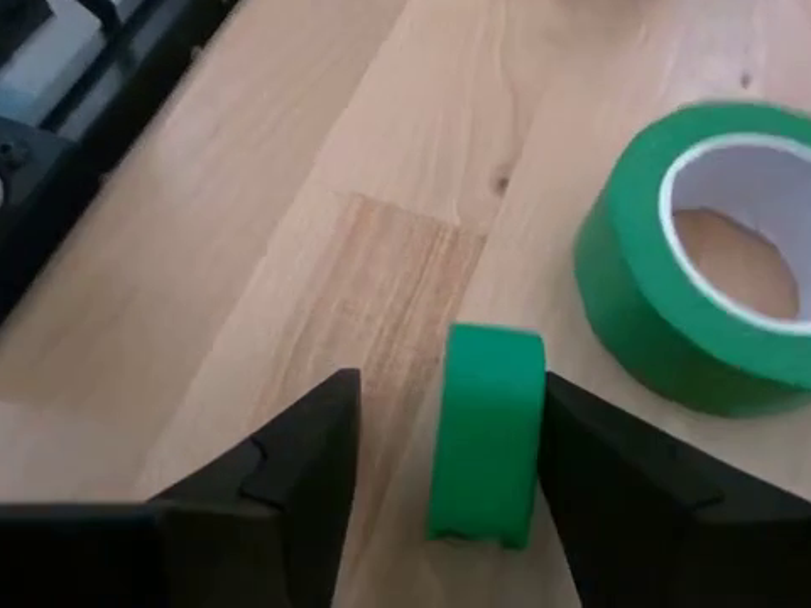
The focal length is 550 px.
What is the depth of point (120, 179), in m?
0.138
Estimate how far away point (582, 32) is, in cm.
15.5
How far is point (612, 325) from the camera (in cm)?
11.0
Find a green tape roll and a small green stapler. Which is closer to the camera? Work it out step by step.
Green tape roll: pixel (749, 277), depth ~ 12.3 cm
Small green stapler: pixel (484, 431), depth ~ 9.4 cm
Compare the depths: 9.4 < 12.3
Closer: small green stapler
